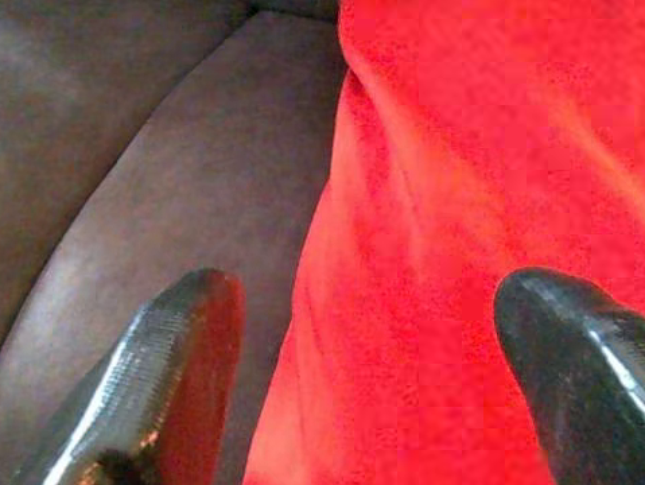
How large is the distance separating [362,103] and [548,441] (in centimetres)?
29.3

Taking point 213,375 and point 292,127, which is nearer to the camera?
point 213,375

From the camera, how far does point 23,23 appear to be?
531mm

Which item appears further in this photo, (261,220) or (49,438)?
(261,220)

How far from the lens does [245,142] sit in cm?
43.7

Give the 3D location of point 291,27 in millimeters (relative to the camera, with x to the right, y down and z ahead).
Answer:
(-31, -218, 563)

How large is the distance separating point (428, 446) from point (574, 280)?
155 mm

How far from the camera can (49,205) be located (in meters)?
0.414

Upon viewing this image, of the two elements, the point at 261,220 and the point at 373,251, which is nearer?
the point at 373,251

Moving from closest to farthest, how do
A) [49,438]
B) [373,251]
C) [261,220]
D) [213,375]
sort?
[49,438]
[213,375]
[373,251]
[261,220]

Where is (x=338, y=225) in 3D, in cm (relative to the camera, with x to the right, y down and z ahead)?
(0.9, -0.9, 30.1)

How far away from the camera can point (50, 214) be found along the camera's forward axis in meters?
0.411

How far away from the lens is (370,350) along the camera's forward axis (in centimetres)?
24.9

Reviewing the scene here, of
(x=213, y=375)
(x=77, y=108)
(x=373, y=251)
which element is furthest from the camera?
(x=77, y=108)

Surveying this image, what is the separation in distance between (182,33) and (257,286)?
32.1 cm

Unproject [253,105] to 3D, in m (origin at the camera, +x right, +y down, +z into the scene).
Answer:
(-0.058, -0.115, 0.469)

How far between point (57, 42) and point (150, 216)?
0.236 meters

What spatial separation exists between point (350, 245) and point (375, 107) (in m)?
0.104

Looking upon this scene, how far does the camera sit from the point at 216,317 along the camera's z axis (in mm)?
85

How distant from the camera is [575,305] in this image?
78 millimetres

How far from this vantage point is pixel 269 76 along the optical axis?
499 millimetres

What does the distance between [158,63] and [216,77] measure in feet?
0.191

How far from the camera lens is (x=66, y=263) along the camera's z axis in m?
0.387
